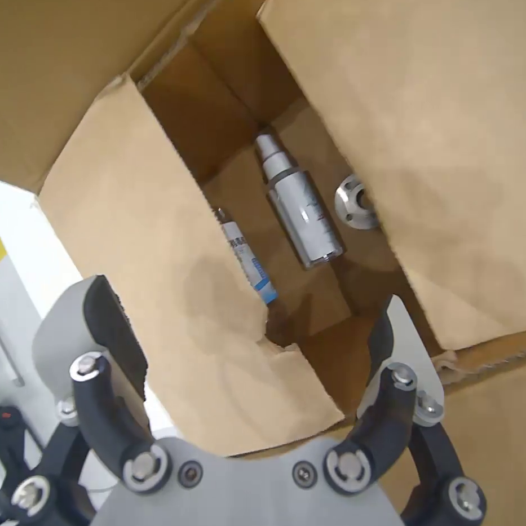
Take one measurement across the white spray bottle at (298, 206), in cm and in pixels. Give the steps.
Physical size ≈ 14.2 cm
Edges: (263, 132), (325, 261)
Size in the image = √((325 - 263)² + (261 - 132)²) = 143 px
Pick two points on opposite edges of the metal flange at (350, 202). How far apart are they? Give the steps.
Physical size ≈ 5.0 cm
Edges: (341, 182), (364, 230)
Size in the image = √((364 - 341)² + (230 - 182)²) = 53 px
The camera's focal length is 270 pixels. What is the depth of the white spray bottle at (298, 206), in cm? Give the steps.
Distance from the camera = focal length × physical size / size in the image = 270 × 14.2 / 143 = 26.8 cm
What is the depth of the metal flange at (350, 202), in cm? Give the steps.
Distance from the camera = focal length × physical size / size in the image = 270 × 5.0 / 53 = 25.5 cm
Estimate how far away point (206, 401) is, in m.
0.179
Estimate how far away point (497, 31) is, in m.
0.109
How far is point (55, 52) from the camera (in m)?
0.124
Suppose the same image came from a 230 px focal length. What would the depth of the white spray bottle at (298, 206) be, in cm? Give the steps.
Distance from the camera = focal length × physical size / size in the image = 230 × 14.2 / 143 = 22.8 cm
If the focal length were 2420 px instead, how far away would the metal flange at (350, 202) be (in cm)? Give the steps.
Distance from the camera = focal length × physical size / size in the image = 2420 × 5.0 / 53 = 228.3 cm
